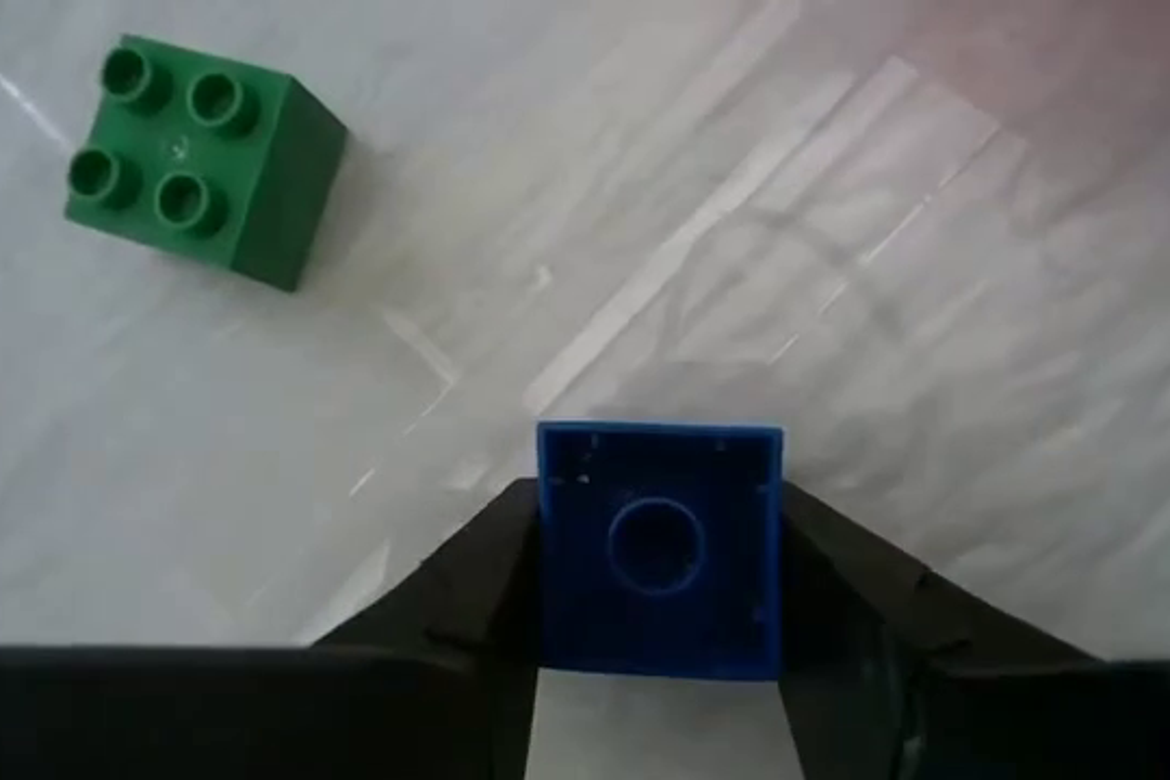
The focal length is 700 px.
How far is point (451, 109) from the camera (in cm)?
12.0
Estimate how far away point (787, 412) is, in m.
0.109
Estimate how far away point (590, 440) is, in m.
0.092
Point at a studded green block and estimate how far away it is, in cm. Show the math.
Pixel: (206, 161)
Edges: (176, 252), (237, 62)
Span in pixels = sqrt((237 - 176)^2 + (252 - 62)^2) = 200 px
True span ≈ 2.9 cm
Depth = focal length * true span / span in pixels = 700 * 2.9 / 200 = 10.2 cm
